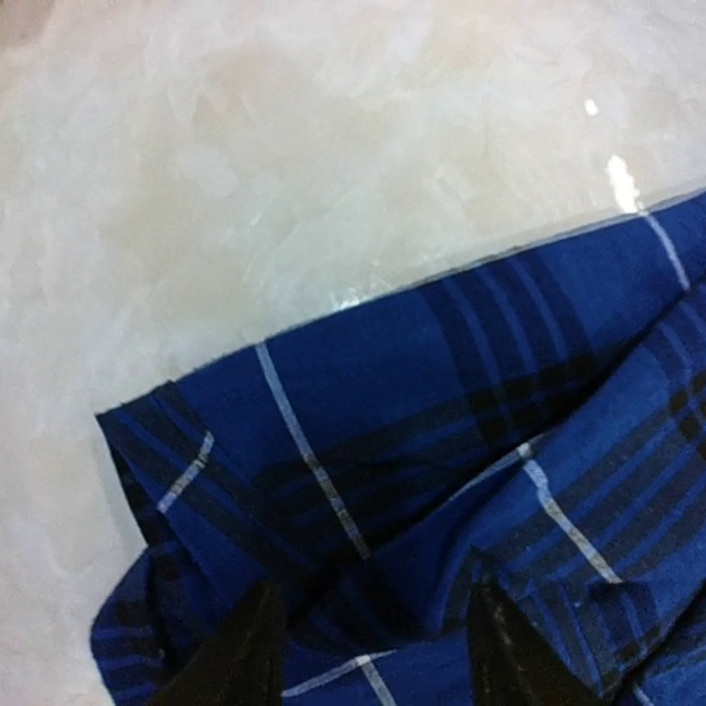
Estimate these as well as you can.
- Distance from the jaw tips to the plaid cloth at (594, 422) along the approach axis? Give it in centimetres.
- 3.3 centimetres.
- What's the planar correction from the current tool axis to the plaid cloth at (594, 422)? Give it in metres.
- Right by 0.053 metres; up by 0.022 metres.
